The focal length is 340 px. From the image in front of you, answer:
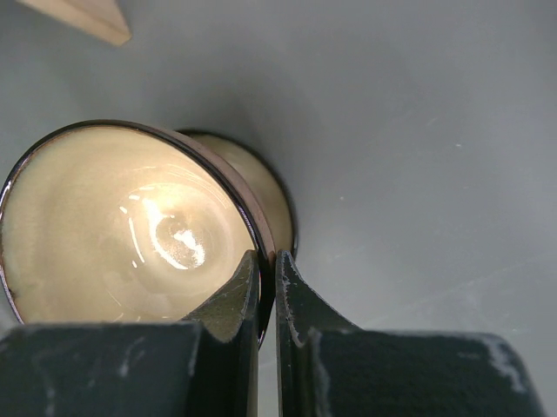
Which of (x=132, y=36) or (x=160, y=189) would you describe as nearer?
(x=160, y=189)

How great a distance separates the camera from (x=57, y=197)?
166mm

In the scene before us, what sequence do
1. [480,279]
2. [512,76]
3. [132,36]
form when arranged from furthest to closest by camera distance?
[132,36] > [480,279] > [512,76]

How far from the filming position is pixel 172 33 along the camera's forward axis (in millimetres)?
255

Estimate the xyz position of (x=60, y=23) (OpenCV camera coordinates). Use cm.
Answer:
(-17.5, -15.1, 27.1)

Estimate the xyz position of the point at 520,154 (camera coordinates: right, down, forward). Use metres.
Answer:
(0.160, -0.038, 0.224)

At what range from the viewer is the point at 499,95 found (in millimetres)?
220

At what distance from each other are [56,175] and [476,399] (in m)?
0.182

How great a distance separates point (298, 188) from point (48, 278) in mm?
165

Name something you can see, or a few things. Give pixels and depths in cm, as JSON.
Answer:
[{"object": "pinkish-brown bowl", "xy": [122, 226], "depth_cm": 18.5}]

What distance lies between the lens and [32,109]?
0.948 ft

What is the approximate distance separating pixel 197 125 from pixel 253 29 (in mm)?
81

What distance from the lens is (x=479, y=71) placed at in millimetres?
220

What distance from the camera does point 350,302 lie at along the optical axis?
263 millimetres

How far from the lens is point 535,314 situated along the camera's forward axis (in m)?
0.238

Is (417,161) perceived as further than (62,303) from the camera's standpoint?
Yes

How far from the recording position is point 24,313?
0.163 m
